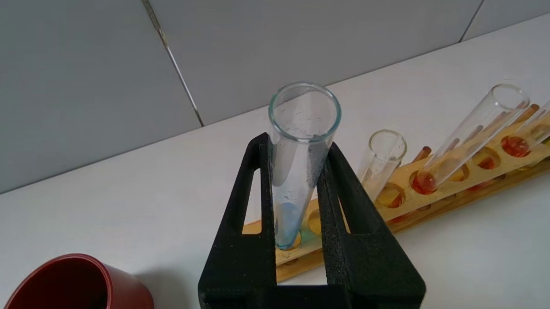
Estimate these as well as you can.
Using depth, how far is the spot at pixel (121,220) from the spot at pixel (66,17)?
22.0 centimetres.
How far from the camera would you say the spot at pixel (226,150) is?
38.2 centimetres.
If I'm looking through this camera, how far away is the spot at pixel (515,147)?
25.5 centimetres.
What's the distance from my viewpoint to the spot at pixel (404,181)?
24.6 centimetres.
Out of the spot at pixel (121,220) and the spot at pixel (40,306), which one is the farther away?
The spot at pixel (121,220).
Tell me the distance from the camera to the spot at pixel (66,17).
23.2 centimetres.
Say the depth of the spot at pixel (443,281).
28.3 centimetres.
Measure the straight-line distance from the spot at pixel (226,150) to the spot at pixel (40,306).
23.6 centimetres.
